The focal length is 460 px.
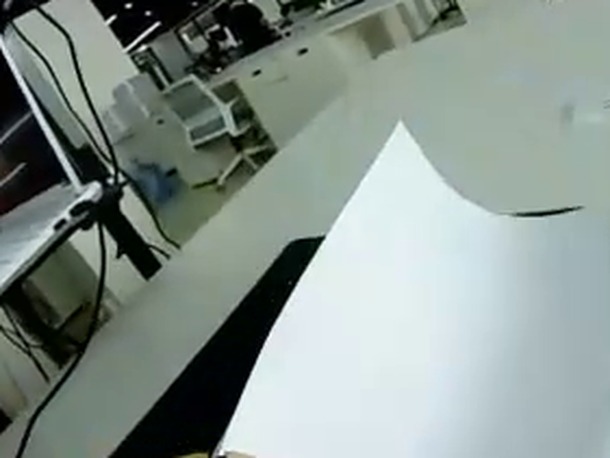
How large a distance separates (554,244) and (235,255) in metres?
0.31

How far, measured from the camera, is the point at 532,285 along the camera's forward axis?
0.22 meters

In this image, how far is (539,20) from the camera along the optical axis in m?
0.66

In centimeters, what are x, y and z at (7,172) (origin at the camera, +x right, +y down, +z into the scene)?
(-36.8, -7.8, 48.6)

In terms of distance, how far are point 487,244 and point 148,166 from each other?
3.79 metres

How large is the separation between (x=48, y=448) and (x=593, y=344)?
1.252 ft

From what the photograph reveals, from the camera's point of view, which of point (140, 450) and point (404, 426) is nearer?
point (404, 426)

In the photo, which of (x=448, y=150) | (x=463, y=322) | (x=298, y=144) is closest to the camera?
(x=463, y=322)

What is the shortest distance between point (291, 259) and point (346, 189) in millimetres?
110

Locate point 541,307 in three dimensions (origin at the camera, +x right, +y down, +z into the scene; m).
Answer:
(0.121, 0.036, 0.207)

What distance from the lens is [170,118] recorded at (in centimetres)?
326.3

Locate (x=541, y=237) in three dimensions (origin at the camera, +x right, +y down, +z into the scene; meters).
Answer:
(0.143, 0.003, 0.249)

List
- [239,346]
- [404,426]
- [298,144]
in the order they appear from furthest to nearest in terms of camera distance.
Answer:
[298,144] → [239,346] → [404,426]

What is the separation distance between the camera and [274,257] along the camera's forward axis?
41.3 cm

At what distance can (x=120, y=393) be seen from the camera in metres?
0.33

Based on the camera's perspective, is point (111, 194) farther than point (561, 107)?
Yes

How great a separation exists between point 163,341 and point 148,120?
3380 mm

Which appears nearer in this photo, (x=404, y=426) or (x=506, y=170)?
(x=404, y=426)

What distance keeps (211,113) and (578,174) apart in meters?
2.96

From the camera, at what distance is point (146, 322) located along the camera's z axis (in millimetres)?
423

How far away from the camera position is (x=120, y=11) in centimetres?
446.9

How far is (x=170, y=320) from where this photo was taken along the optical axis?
1.314 feet

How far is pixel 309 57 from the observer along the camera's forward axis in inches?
94.78
